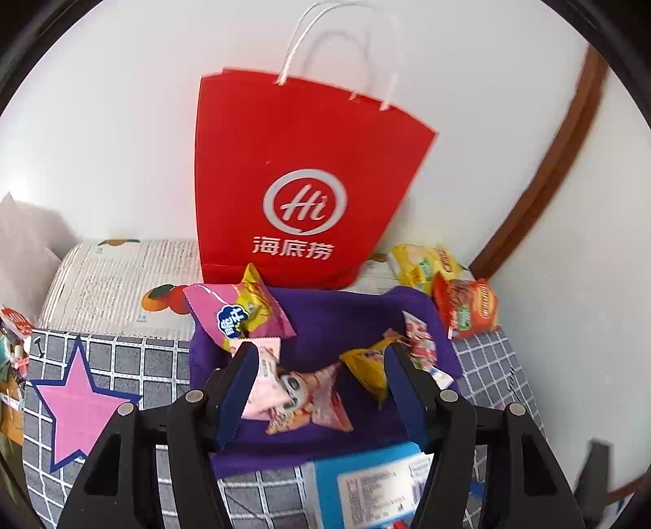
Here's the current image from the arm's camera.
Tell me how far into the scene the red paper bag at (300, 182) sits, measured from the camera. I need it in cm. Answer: Approximately 22 cm
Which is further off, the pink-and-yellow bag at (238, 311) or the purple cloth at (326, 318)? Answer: The purple cloth
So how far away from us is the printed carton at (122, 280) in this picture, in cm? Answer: Approximately 28 cm
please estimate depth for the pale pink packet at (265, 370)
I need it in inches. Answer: Approximately 9 in
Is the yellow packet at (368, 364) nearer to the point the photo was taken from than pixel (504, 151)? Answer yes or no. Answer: Yes
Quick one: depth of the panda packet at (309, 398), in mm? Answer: Approximately 226 mm
